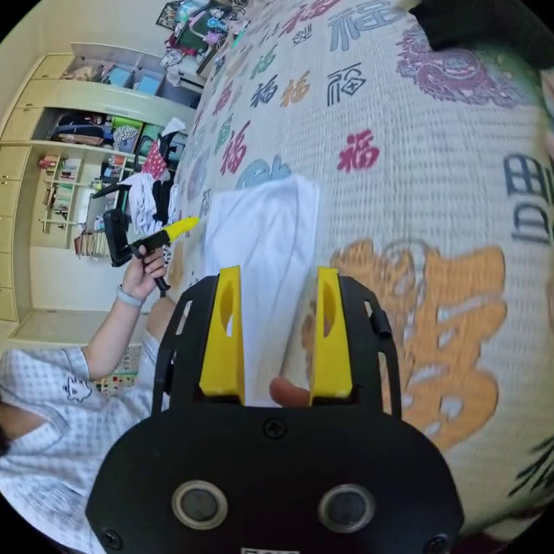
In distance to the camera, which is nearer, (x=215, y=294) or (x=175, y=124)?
(x=215, y=294)

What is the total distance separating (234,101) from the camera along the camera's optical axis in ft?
1.30

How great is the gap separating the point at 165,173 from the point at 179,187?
0.65 metres

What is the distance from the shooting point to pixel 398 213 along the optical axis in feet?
0.44

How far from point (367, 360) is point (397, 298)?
3.48 inches

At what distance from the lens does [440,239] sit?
11.1cm

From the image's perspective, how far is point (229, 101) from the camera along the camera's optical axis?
42.5 centimetres

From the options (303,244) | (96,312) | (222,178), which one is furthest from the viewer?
(96,312)

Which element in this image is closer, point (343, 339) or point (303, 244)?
point (343, 339)

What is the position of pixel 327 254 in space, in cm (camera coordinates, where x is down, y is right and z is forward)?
(-2.1, 4.7, 18.5)

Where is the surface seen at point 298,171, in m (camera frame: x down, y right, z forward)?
(-0.123, 0.025, 0.218)

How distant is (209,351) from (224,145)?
47.0 centimetres

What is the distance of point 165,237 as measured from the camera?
0.34 meters

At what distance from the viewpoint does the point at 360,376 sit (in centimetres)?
6.3

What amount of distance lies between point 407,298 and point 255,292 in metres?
0.18

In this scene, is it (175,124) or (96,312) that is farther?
(96,312)

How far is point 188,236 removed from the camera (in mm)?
530

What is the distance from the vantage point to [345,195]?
0.560 feet

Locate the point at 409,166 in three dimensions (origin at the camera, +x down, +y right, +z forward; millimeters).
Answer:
(-86, 104, 125)

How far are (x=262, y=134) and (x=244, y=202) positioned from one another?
12.1 centimetres

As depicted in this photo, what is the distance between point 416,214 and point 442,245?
0.100 feet

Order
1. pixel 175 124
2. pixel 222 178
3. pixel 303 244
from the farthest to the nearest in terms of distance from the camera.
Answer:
pixel 175 124, pixel 222 178, pixel 303 244

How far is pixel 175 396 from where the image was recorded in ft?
0.18
